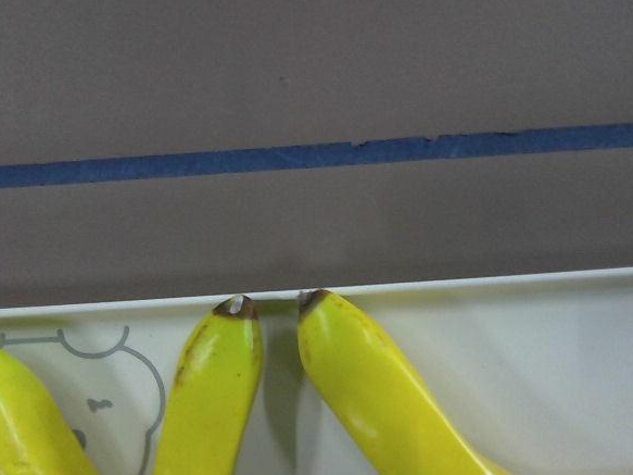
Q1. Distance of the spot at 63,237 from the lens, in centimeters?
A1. 21.7cm

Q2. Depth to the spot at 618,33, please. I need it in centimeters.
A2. 21.3cm

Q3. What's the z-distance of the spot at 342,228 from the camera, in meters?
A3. 0.215m

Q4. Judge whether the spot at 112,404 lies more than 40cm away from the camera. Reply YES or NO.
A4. NO

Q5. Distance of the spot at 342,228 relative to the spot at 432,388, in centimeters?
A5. 7.7cm

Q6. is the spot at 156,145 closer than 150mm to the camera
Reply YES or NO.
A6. NO

